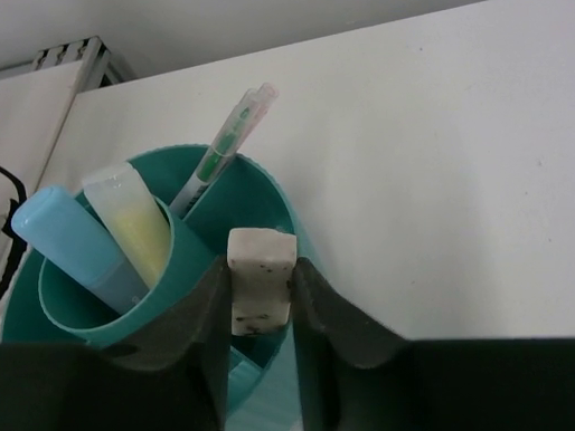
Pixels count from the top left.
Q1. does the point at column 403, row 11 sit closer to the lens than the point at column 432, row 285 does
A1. No

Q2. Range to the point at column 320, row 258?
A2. 10.9 inches

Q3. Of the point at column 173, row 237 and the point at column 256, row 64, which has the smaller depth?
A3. The point at column 173, row 237

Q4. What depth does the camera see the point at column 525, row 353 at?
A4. 1.4 inches

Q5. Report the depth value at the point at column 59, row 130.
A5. 16.9 inches

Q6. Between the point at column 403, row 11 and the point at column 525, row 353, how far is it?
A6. 19.6 inches

